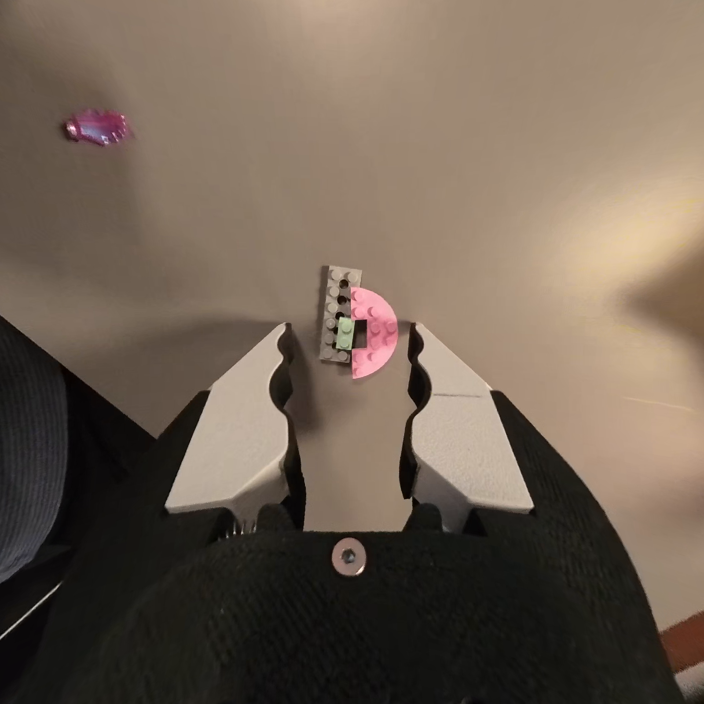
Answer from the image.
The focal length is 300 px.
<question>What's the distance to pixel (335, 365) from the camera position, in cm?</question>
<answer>16.2</answer>
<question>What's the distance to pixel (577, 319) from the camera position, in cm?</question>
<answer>15.1</answer>
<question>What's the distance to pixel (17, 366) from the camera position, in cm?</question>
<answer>21.7</answer>
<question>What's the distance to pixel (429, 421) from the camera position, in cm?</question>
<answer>8.2</answer>
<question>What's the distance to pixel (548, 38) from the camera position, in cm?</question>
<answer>11.9</answer>
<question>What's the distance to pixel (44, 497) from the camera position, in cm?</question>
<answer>23.5</answer>
